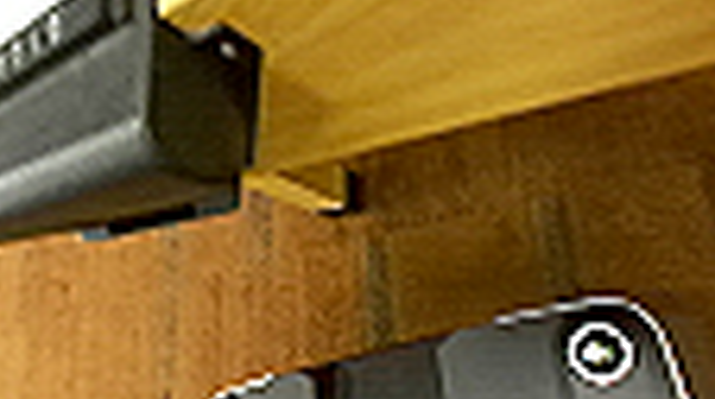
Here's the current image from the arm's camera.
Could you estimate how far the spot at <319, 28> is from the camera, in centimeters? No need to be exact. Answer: In camera coordinates, the spot at <319, 28> has a depth of 21 cm.
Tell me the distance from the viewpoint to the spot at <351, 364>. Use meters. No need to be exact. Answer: The spot at <351, 364> is at a depth of 0.78 m.
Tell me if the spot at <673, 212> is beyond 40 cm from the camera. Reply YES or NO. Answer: YES
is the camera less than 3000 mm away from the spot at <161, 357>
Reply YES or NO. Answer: YES
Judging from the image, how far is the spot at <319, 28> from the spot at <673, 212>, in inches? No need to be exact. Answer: The actual distance between the spot at <319, 28> and the spot at <673, 212> is close to 29 in.
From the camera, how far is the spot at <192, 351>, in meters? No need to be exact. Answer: Relative to the camera, the spot at <192, 351> sits at a depth of 1.31 m.
